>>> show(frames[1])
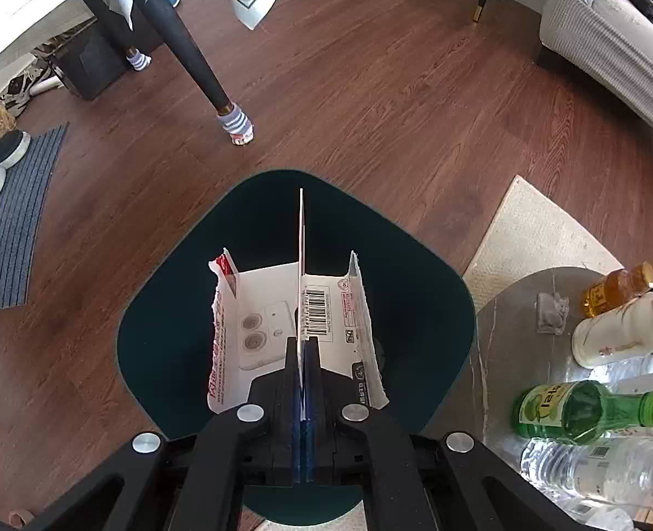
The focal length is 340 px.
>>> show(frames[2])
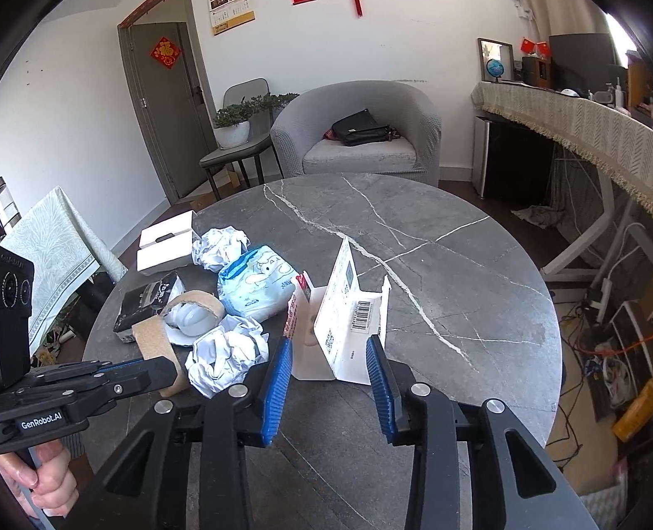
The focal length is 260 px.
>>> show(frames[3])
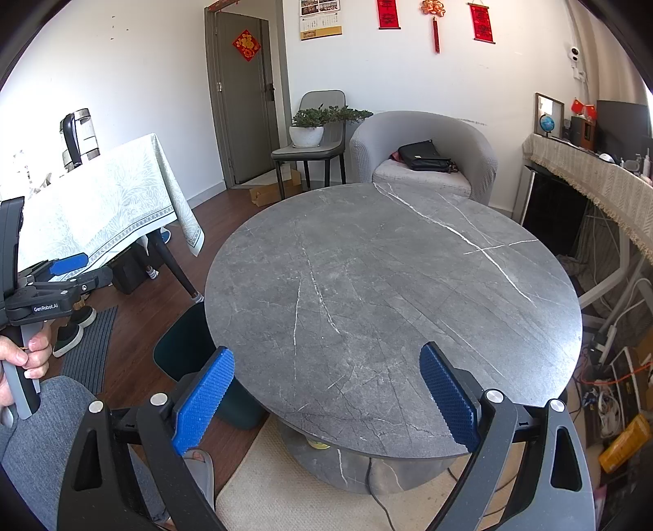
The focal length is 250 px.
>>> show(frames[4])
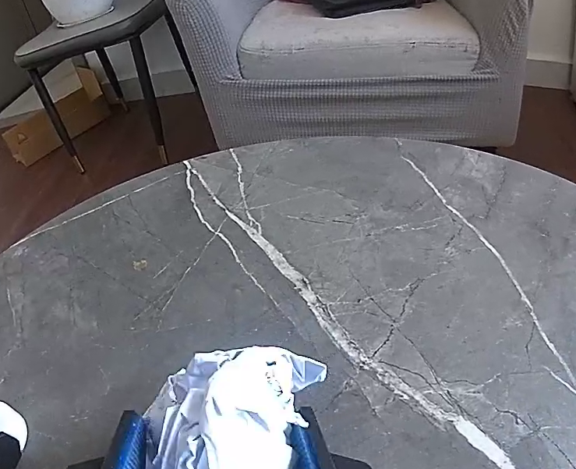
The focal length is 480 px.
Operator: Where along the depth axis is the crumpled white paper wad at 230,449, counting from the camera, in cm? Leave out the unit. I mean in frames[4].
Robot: 9.0
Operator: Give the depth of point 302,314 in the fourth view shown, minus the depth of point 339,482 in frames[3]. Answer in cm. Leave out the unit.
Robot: -17.5
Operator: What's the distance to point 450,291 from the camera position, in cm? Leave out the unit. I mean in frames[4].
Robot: 19.2
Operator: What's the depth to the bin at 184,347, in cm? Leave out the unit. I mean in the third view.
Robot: 56.5
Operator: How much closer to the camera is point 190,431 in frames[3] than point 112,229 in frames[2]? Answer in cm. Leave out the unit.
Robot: 148.1
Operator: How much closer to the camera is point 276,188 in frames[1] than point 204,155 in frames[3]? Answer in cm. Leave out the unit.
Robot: 170.4
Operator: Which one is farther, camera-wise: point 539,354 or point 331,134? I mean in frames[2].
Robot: point 331,134
